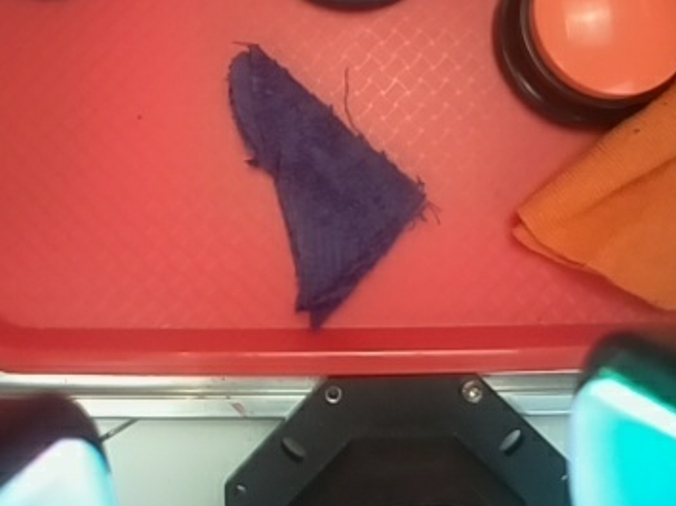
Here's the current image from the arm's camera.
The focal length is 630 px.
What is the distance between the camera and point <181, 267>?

29.2 cm.

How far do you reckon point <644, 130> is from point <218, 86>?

19.7 cm.

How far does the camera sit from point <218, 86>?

29.1 cm.

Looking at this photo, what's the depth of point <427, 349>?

27.9 cm.

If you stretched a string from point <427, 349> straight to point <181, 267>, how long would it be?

11.8 cm.

